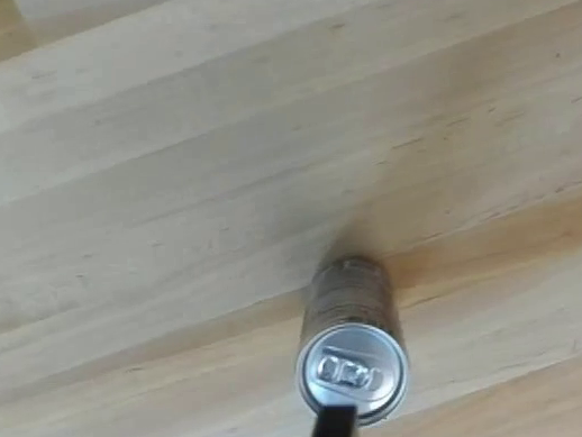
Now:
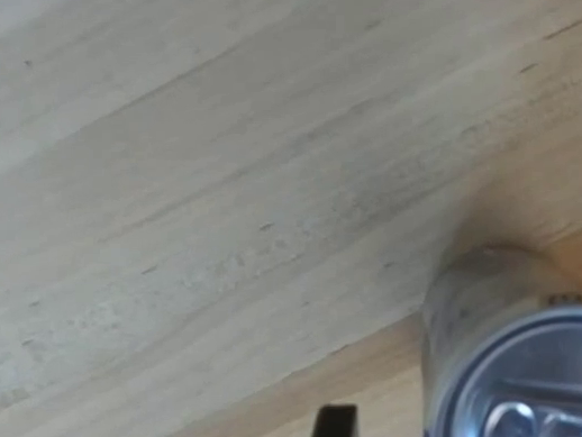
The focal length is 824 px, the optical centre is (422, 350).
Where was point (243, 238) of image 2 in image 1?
[212, 234]
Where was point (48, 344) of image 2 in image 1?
[92, 279]
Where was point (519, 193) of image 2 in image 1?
[370, 228]
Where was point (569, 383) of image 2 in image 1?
[354, 351]
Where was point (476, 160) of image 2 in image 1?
[348, 207]
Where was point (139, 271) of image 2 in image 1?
[150, 244]
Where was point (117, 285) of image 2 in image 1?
[136, 251]
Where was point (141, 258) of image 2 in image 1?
[152, 238]
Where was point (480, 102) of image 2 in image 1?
[353, 177]
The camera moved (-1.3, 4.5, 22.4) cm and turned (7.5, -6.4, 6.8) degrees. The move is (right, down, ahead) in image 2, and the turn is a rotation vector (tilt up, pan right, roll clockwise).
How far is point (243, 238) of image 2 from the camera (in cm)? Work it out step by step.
Match in image 1: (212, 234)
Lens distortion: small
Corrected for the turn = (212, 234) rotated by (-7.5, 6.4, -6.8) degrees = (303, 363)
Parallax in y = 363 - 238 = 125 px
Pixels from centre = 363 - 350 = 13 px
Depth = (focal length × move down - pixels from centre × move ahead) / parallax = (824 × 4.5 - 13 × 22.4) / 125 = (3708 - 291.2) / 125 = 3416.8 / 125 = 27.3 cm
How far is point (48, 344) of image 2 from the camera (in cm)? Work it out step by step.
Match in image 1: (92, 279)
Lens distortion: small
Corrected for the turn = (92, 279) rotated by (-7.5, 6.4, -6.8) degrees = (195, 420)
Parallax in x = 195 - 48 = 147 px
Pixels from centre = 195 - 422 = -227 px
Depth = (focal length × move right - pixels from centre × move ahead) / parallax = (824 × (-1.3) - (-227) × 22.4) / 147 = (-1071.2 - (-5084.8)) / 147 = 4013.6 / 147 = 27.3 cm
